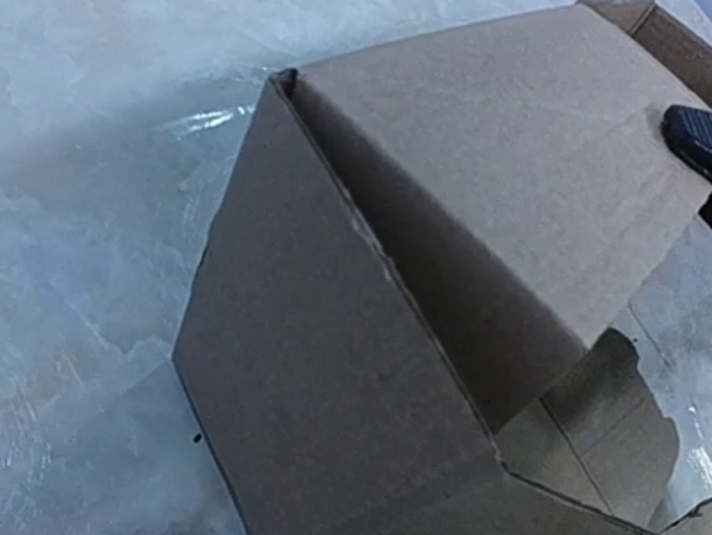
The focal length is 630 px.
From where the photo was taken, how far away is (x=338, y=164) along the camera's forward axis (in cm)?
9.1

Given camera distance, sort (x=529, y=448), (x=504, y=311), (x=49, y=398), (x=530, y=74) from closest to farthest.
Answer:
(x=504, y=311), (x=530, y=74), (x=49, y=398), (x=529, y=448)

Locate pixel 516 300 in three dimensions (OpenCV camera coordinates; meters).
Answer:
(0.020, 0.004, 0.078)

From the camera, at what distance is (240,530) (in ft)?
0.517

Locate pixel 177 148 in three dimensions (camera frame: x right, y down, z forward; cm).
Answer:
(-5.7, -3.8, 19.5)

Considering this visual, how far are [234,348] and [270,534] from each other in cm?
5.2

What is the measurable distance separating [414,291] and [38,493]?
113mm

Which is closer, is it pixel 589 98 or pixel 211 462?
pixel 589 98

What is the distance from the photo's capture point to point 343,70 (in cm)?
9.5

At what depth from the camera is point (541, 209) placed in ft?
0.292

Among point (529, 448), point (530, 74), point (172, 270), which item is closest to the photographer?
point (530, 74)

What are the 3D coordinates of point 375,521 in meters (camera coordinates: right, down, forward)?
(0.004, 0.044, 0.104)

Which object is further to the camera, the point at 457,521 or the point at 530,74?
the point at 530,74

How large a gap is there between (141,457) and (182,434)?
0.013 meters

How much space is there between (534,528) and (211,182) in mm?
148

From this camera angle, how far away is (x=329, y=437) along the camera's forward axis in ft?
0.353

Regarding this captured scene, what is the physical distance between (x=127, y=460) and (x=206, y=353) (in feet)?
0.128

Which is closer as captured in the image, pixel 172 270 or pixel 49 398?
pixel 49 398

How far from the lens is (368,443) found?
0.098m

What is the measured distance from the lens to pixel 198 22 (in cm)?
22.0

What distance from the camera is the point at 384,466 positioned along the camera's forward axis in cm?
9.6

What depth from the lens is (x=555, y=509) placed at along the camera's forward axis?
0.258 feet

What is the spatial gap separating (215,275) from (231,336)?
0.013 m
